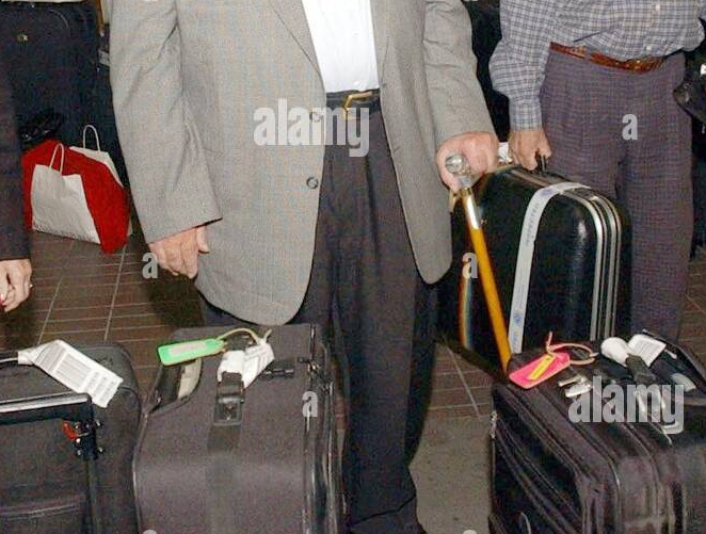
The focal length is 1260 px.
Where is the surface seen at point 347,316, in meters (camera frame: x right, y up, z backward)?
(-0.02, -0.12, -3.20)

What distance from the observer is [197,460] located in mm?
2320

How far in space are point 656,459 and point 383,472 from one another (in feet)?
3.51

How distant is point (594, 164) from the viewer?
3.83 m

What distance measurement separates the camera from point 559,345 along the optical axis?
2.77 metres

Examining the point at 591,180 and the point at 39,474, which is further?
the point at 591,180

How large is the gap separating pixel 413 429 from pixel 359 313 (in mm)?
462

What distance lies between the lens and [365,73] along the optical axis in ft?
9.61

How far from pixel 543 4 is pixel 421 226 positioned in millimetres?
969

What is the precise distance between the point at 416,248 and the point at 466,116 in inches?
13.9

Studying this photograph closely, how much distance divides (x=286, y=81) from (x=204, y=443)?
88cm

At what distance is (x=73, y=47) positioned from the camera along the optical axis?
666 cm

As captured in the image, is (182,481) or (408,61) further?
(408,61)

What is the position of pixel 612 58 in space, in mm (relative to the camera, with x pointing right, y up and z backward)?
(775, 624, -3755)

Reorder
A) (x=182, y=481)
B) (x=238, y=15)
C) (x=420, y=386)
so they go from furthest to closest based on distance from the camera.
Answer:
1. (x=420, y=386)
2. (x=238, y=15)
3. (x=182, y=481)

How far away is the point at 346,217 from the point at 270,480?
0.92m

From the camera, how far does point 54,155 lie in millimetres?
6223

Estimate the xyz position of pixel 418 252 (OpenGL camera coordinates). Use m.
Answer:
(0.16, 0.04, -3.12)

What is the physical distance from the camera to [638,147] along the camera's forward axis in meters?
3.83

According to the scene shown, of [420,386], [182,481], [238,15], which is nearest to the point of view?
[182,481]

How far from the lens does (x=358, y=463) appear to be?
3336 mm

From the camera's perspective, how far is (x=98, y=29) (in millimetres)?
6751
